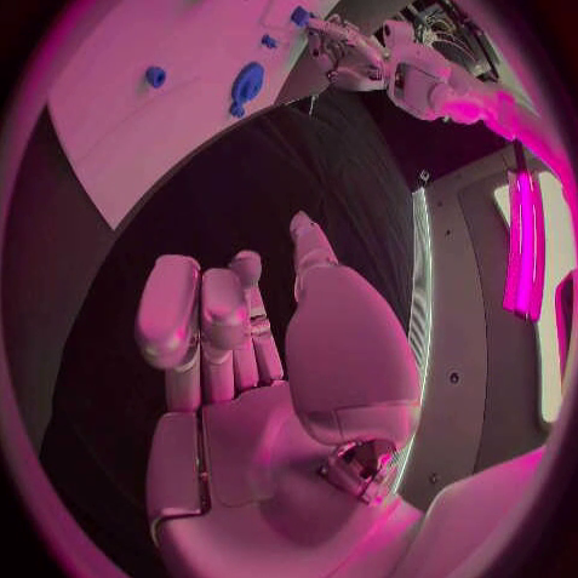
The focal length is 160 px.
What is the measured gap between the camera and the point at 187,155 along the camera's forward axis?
19.4 centimetres

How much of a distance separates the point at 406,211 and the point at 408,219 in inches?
3.55

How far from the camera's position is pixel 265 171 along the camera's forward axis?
635 millimetres

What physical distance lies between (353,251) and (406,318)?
0.86m

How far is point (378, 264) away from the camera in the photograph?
1.05 metres

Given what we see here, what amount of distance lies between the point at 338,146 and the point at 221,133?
111.3 centimetres

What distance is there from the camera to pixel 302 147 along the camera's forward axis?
787 millimetres

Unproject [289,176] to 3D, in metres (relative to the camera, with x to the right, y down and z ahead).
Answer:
(0.001, -0.430, 0.705)

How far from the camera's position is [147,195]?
0.543 ft

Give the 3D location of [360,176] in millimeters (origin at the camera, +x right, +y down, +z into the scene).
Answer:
(567, -710, 1096)

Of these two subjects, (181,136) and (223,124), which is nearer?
(181,136)

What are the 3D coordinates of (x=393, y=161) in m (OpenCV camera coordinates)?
(1.461, -1.415, 1.729)

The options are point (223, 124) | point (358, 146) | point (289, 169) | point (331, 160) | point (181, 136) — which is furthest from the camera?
point (358, 146)

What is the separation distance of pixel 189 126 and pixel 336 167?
101.4cm

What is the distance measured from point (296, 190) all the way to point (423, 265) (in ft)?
5.77

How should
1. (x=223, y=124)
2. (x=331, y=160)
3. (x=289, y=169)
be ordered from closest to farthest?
(x=223, y=124)
(x=289, y=169)
(x=331, y=160)

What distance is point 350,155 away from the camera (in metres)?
1.08

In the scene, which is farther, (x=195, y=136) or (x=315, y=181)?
(x=315, y=181)

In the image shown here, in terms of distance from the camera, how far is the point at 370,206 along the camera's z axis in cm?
110.1

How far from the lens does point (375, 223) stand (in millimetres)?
1101

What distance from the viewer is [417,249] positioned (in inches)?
63.15

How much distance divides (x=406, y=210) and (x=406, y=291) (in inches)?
38.13

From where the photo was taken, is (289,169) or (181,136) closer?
(181,136)
